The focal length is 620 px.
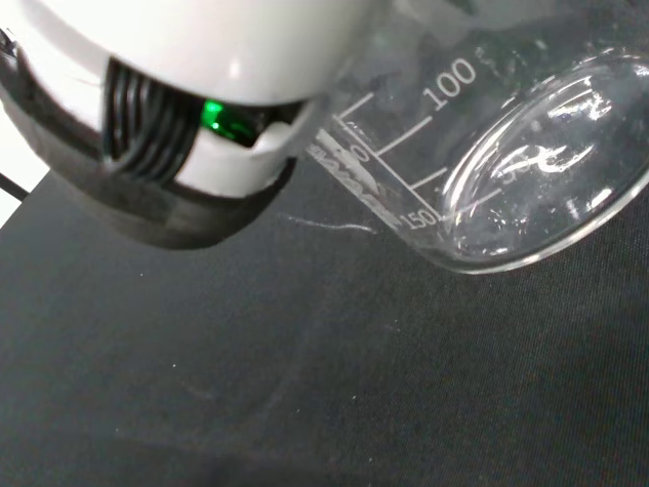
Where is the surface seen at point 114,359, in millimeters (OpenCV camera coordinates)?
(-98, 54, 296)

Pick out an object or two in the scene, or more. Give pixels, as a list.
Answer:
- held beaker (509, 172)

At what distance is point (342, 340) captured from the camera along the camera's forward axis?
0.21 metres

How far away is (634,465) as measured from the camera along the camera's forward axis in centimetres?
12.8

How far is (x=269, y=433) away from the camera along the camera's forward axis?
199 millimetres

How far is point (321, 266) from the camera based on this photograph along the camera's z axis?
0.798 ft

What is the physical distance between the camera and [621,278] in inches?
6.27

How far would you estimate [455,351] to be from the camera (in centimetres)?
17.6

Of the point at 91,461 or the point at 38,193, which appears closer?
the point at 91,461

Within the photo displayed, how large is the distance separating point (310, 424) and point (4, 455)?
187 millimetres

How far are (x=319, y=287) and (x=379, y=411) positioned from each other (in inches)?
2.66

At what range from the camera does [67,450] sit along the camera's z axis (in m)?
0.27

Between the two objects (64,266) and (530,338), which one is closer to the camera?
(530,338)

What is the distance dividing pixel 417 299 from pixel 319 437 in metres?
0.05

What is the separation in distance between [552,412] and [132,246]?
0.29 m

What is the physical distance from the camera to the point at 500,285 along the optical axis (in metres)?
0.18

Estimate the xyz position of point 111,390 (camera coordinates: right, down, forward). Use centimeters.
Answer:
(-9.4, 6.5, 27.9)
